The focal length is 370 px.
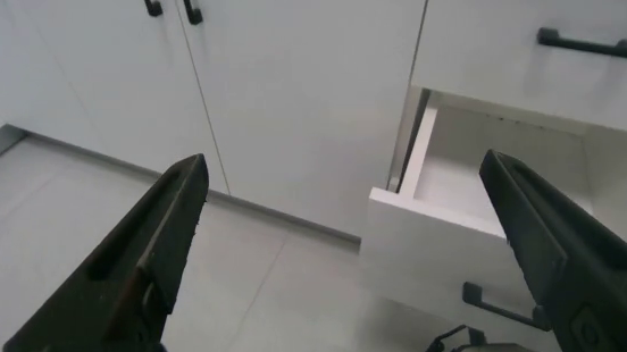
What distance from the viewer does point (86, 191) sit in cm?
103.8

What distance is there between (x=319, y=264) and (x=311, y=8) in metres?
0.586

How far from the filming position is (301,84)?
597 mm

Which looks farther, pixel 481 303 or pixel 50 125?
pixel 50 125

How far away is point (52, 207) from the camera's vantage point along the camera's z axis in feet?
3.298

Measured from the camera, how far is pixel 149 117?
0.820 m

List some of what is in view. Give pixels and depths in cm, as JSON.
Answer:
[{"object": "cabinets", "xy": [298, 75], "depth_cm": 58.7}]

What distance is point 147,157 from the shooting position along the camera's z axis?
3.077ft

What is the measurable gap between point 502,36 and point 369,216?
263mm

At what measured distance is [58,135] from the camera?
1.041 metres

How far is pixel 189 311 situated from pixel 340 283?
13.60 inches

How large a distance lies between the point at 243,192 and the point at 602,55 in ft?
2.289

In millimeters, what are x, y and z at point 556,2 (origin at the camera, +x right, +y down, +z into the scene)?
(257, -184, 390)

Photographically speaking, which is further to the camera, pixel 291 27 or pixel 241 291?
pixel 241 291

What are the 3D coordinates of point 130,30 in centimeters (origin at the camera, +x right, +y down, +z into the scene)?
(-32.6, -25.9, 66.2)

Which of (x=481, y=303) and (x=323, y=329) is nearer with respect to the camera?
(x=481, y=303)

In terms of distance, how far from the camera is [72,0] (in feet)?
2.197

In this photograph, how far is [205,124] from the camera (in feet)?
2.490
